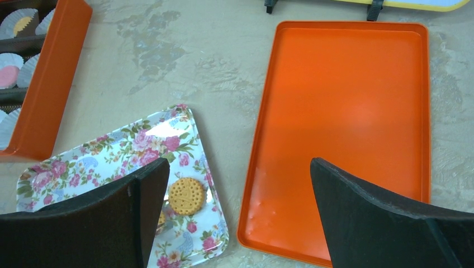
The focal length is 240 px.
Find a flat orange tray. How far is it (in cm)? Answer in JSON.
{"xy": [346, 111], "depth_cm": 31.5}
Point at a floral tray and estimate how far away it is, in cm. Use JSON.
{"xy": [112, 151], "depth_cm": 36.6}
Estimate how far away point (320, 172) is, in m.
0.131
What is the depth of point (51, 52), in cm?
38.9
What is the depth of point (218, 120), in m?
0.349
